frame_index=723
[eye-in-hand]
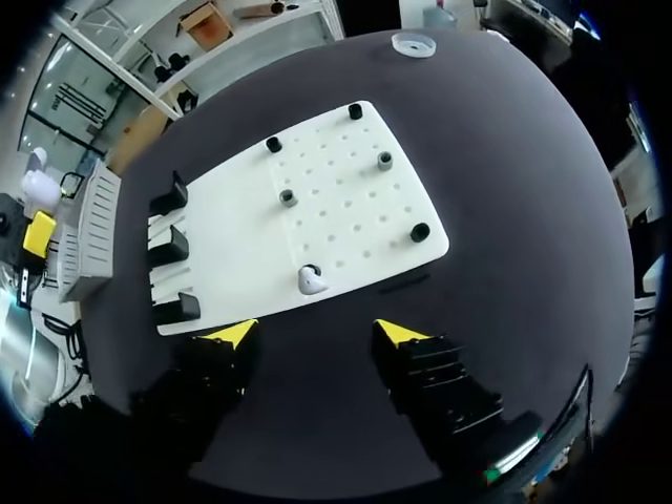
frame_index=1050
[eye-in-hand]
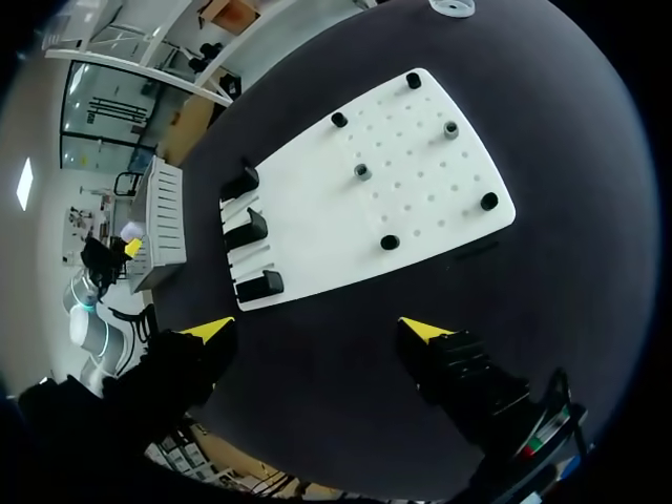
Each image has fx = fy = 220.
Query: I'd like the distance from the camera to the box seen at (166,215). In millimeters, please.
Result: 348
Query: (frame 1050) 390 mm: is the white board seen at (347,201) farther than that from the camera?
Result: no
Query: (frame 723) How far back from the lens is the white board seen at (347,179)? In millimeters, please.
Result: 170
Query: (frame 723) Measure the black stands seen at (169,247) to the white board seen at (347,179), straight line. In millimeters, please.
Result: 169
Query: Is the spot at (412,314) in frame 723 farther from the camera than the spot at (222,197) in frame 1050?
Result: no
